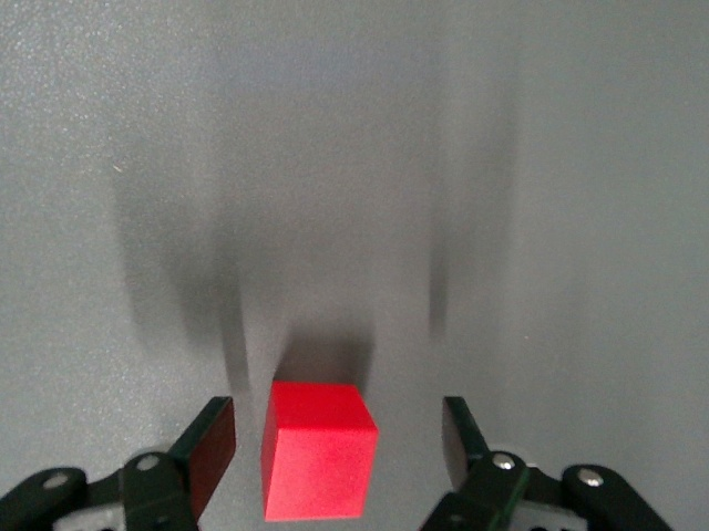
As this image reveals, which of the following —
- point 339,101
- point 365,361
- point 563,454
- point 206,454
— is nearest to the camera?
point 206,454

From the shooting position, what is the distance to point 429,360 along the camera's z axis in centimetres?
18.1

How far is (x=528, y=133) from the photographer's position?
17.5 centimetres

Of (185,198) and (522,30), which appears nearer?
(185,198)

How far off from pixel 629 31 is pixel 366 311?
0.531ft

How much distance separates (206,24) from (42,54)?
4.9 centimetres

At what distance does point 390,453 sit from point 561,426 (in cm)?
8.8

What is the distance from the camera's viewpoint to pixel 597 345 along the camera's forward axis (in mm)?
205

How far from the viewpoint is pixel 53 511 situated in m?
0.093

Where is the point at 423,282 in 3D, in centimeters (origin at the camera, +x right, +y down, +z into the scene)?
(2.7, 0.6, 17.4)

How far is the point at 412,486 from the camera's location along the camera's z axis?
0.625 feet

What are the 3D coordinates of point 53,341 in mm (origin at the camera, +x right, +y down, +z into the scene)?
(-101, 25, 142)

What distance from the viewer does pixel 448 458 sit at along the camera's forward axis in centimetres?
14.3

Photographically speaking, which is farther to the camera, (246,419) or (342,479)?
(246,419)

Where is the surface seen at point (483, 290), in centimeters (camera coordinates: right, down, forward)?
(5.4, 1.0, 18.3)

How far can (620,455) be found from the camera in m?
0.222

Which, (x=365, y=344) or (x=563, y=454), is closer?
(x=365, y=344)

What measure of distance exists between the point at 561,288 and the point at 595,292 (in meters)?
0.020

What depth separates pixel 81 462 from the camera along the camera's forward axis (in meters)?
0.151

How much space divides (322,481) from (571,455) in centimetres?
14.1

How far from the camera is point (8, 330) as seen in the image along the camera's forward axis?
0.452ft

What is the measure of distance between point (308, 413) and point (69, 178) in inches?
4.28

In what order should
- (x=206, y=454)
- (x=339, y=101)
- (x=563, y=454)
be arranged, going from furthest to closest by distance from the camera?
(x=563, y=454), (x=339, y=101), (x=206, y=454)
